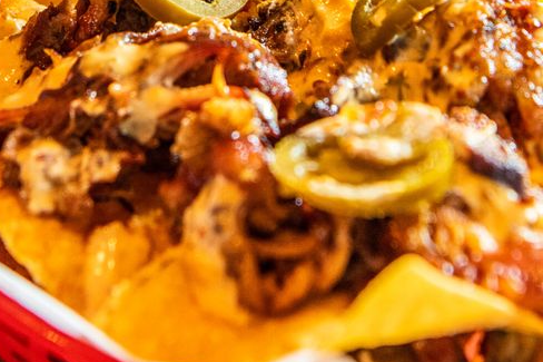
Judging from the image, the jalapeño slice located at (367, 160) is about 28 millimeters long.
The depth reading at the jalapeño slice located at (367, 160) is 276 millimeters.
